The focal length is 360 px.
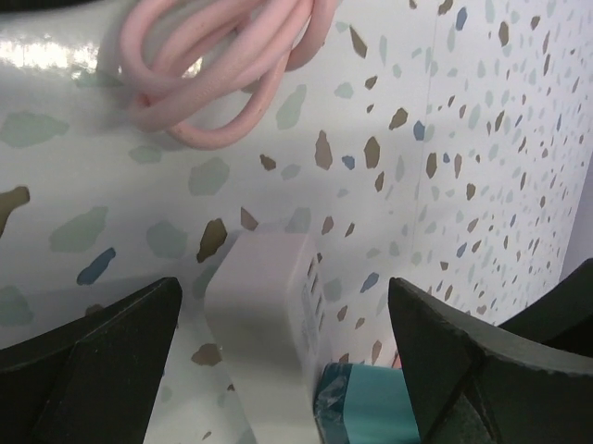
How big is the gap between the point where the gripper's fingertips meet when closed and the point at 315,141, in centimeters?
7.7

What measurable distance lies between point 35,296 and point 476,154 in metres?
0.315

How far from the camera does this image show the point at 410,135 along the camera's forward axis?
0.237m

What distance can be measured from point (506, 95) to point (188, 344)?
326 millimetres

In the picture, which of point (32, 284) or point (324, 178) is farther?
point (324, 178)

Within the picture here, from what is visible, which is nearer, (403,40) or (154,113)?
(154,113)

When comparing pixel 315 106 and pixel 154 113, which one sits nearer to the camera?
pixel 154 113

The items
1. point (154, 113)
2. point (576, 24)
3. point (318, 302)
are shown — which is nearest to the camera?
point (154, 113)

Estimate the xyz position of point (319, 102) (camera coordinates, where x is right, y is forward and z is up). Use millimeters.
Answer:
(8, 179, 61)

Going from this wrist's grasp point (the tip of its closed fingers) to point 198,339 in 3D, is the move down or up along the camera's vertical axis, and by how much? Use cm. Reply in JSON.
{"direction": "down", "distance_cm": 2.9}

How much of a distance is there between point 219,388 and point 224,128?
0.429ft

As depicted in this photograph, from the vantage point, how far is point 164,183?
139 millimetres

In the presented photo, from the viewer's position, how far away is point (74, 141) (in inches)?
4.56

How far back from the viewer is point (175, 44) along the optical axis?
0.121m

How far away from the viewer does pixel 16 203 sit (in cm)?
11.0

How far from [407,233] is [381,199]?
46 mm

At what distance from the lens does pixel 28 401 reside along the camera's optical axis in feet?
0.213

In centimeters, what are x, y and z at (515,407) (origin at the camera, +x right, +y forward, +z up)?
(3.7, 6.2, -3.2)

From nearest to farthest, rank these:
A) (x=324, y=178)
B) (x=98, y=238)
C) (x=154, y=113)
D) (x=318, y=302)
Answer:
(x=154, y=113) < (x=98, y=238) < (x=318, y=302) < (x=324, y=178)

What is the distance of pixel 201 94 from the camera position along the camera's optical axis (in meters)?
0.101

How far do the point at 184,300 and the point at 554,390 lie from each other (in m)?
0.137

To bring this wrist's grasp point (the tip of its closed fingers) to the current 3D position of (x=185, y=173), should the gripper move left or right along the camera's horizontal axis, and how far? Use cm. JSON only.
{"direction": "left", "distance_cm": 3.8}

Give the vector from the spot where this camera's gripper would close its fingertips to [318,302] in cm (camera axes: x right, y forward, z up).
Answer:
(1.5, 1.1, -1.0)

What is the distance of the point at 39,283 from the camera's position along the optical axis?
0.391 feet

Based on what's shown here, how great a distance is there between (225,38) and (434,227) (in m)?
0.215

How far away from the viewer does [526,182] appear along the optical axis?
16.11 inches

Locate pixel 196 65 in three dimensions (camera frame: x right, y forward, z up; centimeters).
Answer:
(-4.0, 13.4, 6.0)
